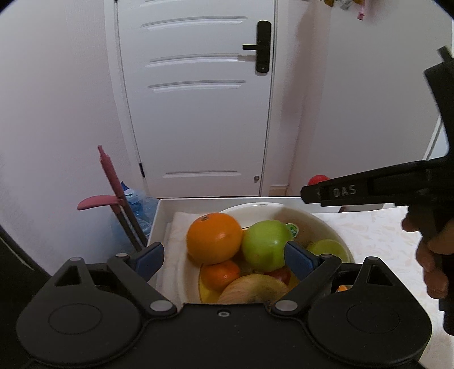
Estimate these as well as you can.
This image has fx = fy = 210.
To move the view from the red fruit at pixel (x=283, y=273) over to the large orange at pixel (x=213, y=237), should the camera pan right or left?
Options: right | left
Answer: left
Does the white bowl at pixel (x=314, y=230) come before or after the image centre in a right-to-left scan?
Options: before | after
Answer: before
If the red fruit at pixel (x=283, y=273) stays put and the large orange at pixel (x=213, y=237) is nudged so they touch, which way is the large orange at pixel (x=213, y=237) nudged, left or right, as the camera sees it?
Options: right | left
Answer: right
